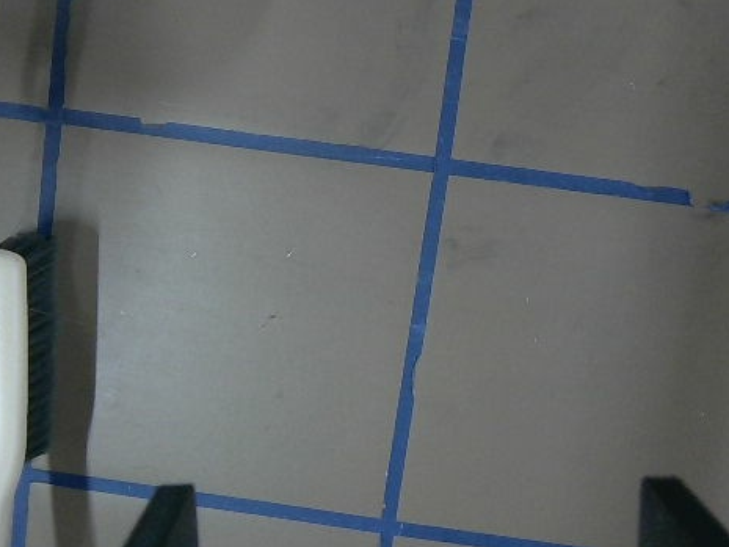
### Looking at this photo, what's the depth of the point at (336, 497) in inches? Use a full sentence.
The z-distance from the camera to the point at (336, 497) is 19.2 inches.

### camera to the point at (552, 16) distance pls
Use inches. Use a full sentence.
As far as I can tell, the point at (552, 16) is 17.0 inches from the camera.

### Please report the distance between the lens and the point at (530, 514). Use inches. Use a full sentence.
The point at (530, 514) appears at a camera distance of 19.1 inches.

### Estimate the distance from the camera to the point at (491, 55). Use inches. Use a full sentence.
The range from the camera to the point at (491, 55) is 17.2 inches.

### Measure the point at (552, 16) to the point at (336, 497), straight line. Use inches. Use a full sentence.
The estimated distance from the point at (336, 497) to the point at (552, 16) is 13.2 inches.

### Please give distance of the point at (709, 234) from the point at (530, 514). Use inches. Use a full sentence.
As the crow flies, the point at (709, 234) to the point at (530, 514) is 8.4 inches.

